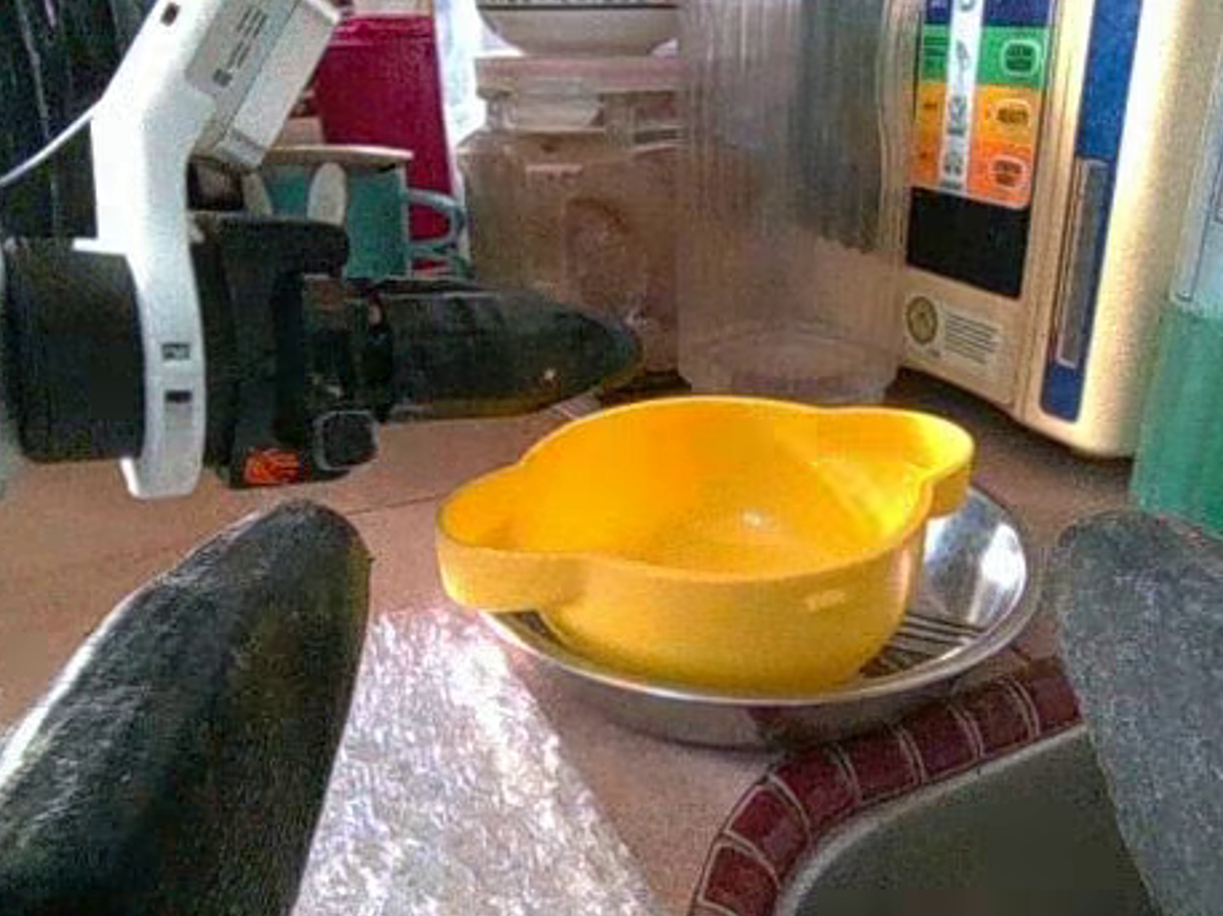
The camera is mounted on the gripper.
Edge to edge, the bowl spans 11.8 cm.
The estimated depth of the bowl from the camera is 32.5 cm.
